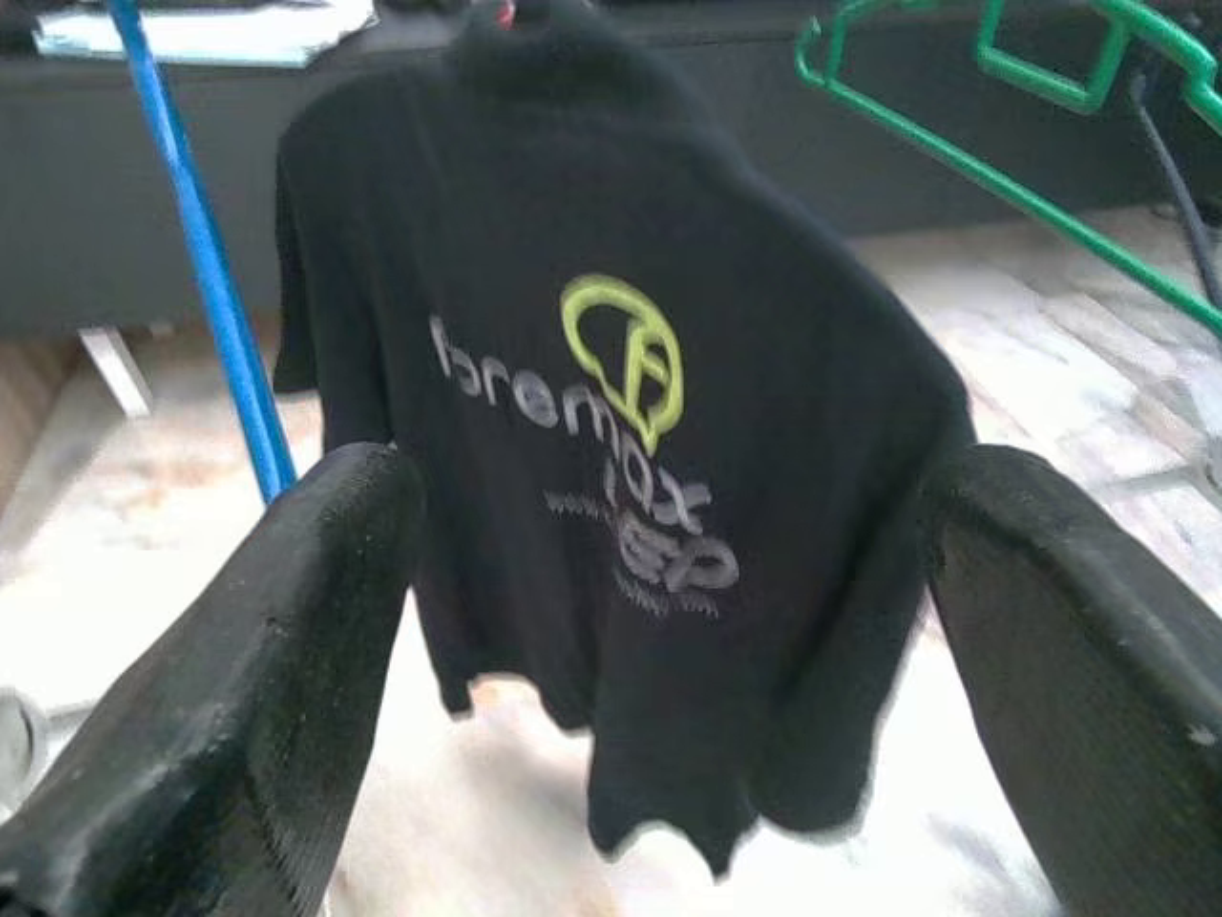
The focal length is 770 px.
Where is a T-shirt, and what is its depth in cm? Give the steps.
Position in the image: (631, 438)
Endpoints: (290, 123), (884, 717)
Apparent size = sqrt((884 - 290)^2 + (717 - 123)^2) = 840 px
Actual size ≈ 39.2 cm
Depth = focal length * actual size / apparent size = 770 * 39.2 / 840 = 35.9 cm
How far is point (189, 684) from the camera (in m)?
0.058
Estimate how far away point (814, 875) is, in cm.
74.3
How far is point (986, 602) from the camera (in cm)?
8.5
